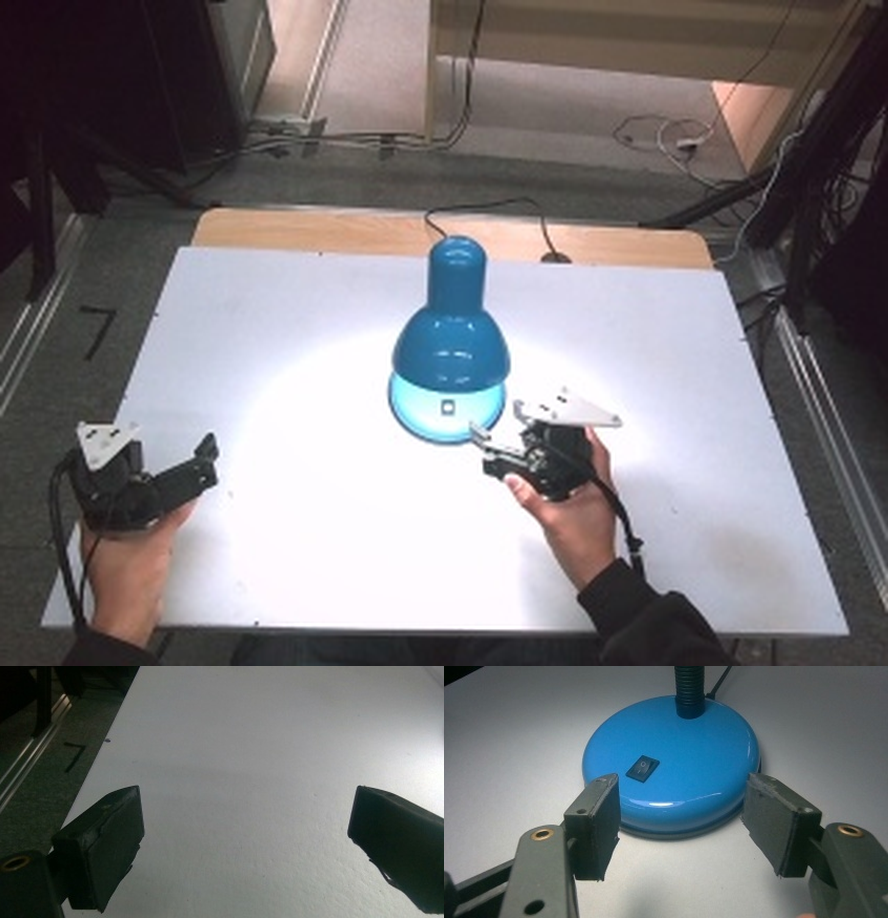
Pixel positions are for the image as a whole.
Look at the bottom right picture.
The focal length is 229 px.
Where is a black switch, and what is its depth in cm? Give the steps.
Location: (643, 766)
Edges: (633, 779), (651, 758)
Size in the image = sqrt((651 - 633)^2 + (779 - 758)^2) = 28 px
Real size ≈ 2.0 cm
Distance = focal length * real size / size in the image = 229 * 2.0 / 28 = 16.4 cm
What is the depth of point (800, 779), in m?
0.170
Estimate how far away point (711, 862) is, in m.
0.140
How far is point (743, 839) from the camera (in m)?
0.146
